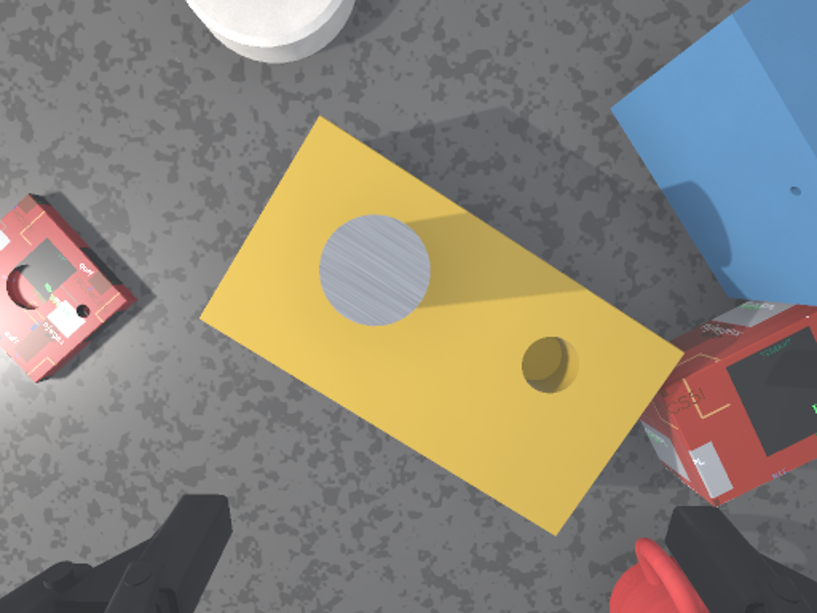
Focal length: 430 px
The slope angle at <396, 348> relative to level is 0 degrees.
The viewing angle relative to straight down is 5 degrees.
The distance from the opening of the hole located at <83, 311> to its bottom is 0.5 cm.
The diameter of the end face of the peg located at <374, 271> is 3.7 cm.
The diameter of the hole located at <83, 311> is 0.7 cm.
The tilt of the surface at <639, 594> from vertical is 4 degrees.
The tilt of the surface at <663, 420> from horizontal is 90 degrees.
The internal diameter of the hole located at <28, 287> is 2.4 cm.
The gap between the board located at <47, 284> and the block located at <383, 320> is 5.9 cm.
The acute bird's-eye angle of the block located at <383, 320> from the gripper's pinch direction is 31 degrees.
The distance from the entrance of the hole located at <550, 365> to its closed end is 2.2 cm.
